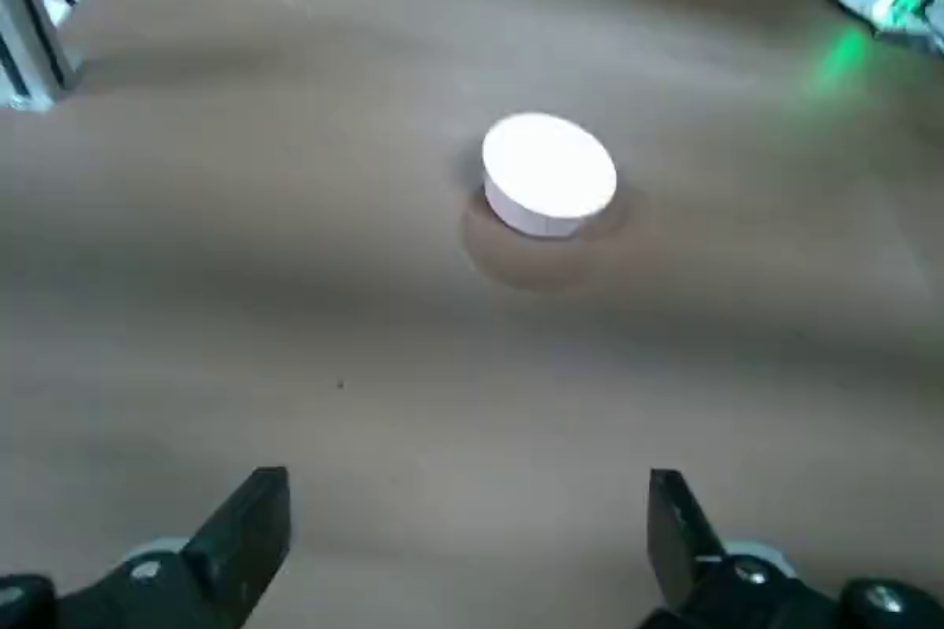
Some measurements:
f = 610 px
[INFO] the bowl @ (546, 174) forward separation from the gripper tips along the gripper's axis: 37.9 cm
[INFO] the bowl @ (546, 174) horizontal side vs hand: Right
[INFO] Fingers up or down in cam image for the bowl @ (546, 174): Up
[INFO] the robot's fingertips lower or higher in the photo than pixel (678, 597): Higher
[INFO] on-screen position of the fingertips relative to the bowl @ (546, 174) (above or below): Below
